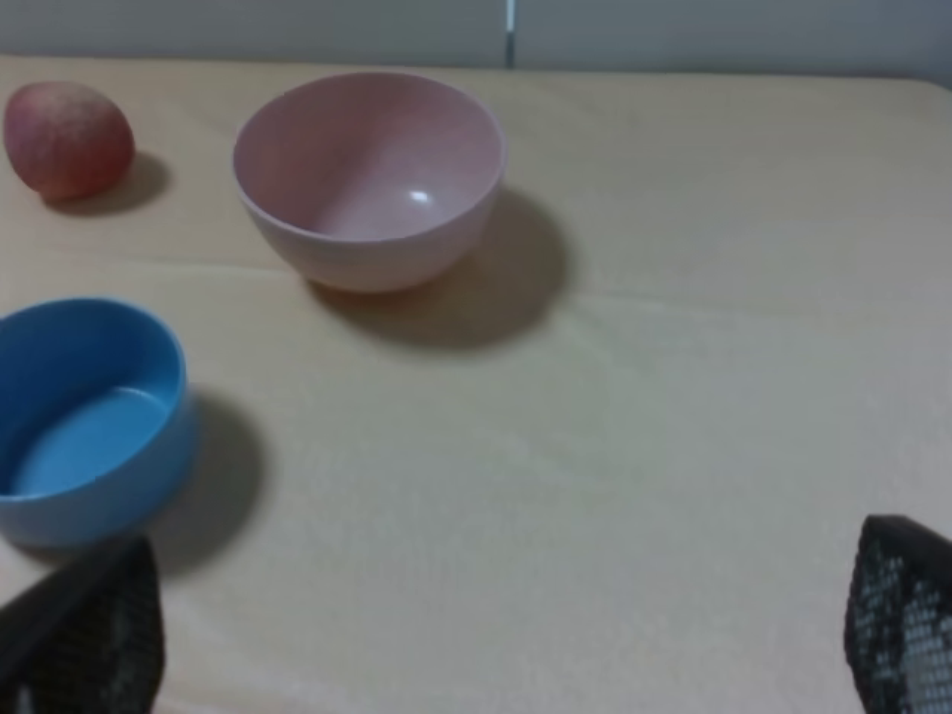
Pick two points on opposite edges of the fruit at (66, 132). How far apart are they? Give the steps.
Physical size ≈ 6.9 cm
Opposite edges: (54, 82), (83, 199)
Size in the image = sqrt((83 - 54)^2 + (199 - 82)^2) = 121 px
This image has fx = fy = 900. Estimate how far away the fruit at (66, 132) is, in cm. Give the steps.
Depth = focal length * physical size / size in the image = 900 * 6.9 / 121 = 51.3 cm
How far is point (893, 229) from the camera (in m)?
0.556
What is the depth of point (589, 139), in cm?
61.7
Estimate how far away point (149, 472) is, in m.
0.402
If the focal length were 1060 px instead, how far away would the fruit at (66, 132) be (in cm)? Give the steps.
Depth = focal length * physical size / size in the image = 1060 * 6.9 / 121 = 60.4 cm
